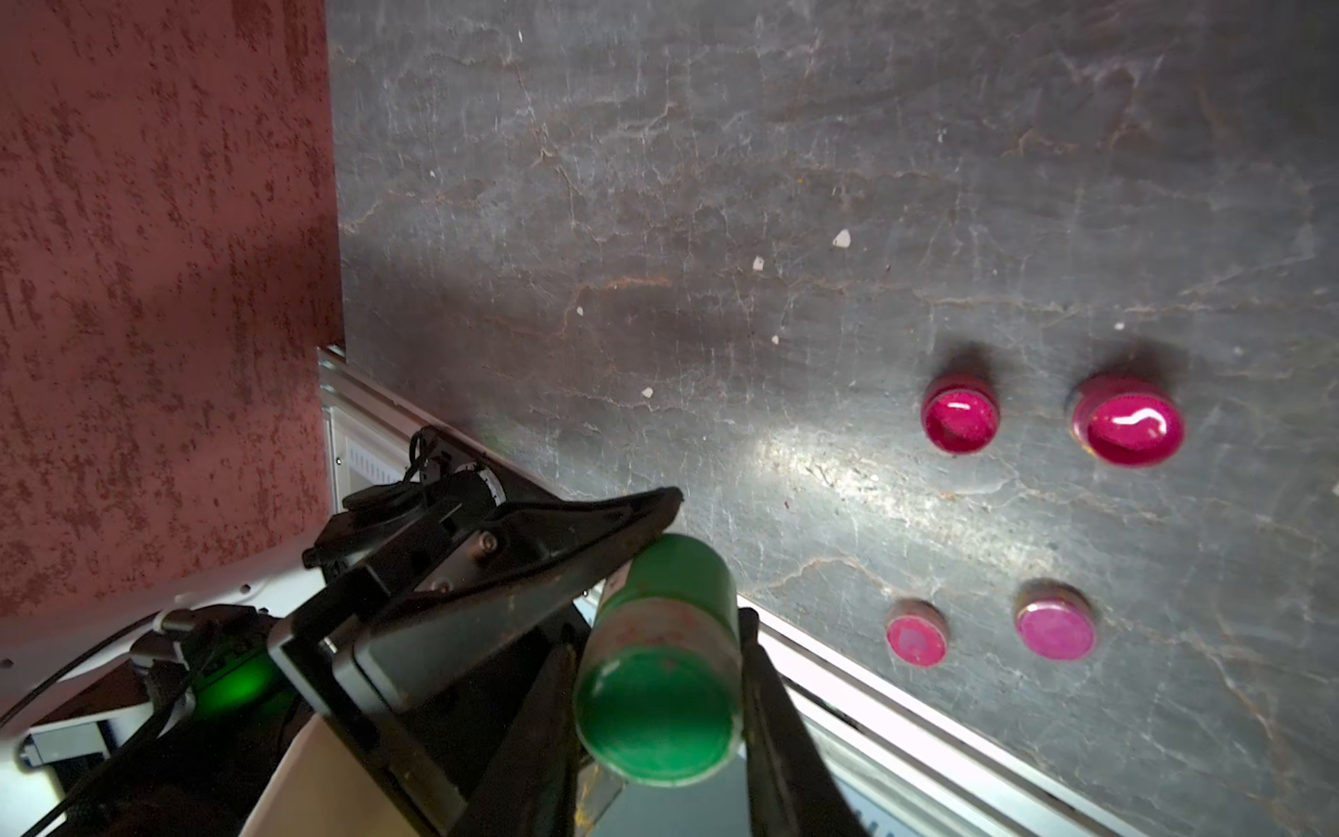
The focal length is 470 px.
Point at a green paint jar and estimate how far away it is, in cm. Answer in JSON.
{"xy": [657, 707], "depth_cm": 8.4}
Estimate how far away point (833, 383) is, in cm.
27.6
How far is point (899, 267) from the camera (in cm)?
24.6
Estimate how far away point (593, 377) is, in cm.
36.8
